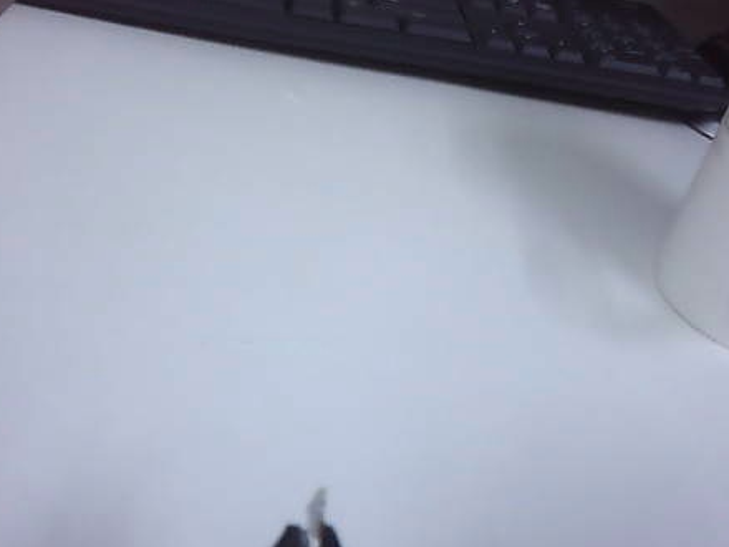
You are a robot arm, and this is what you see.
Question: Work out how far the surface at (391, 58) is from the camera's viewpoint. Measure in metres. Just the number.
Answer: 0.381

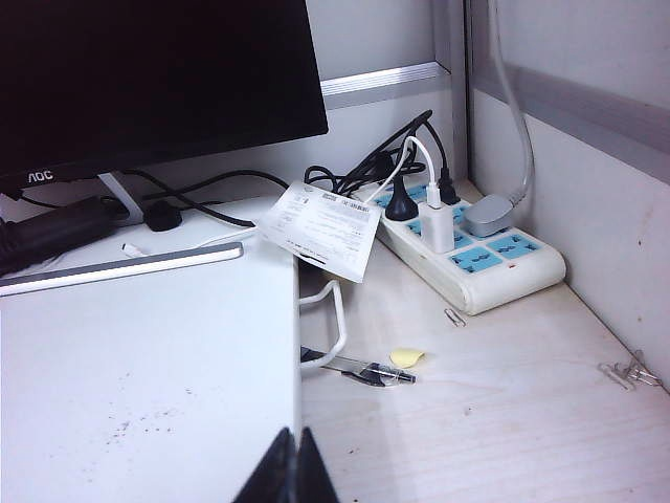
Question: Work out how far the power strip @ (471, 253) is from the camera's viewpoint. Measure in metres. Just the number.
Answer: 0.424

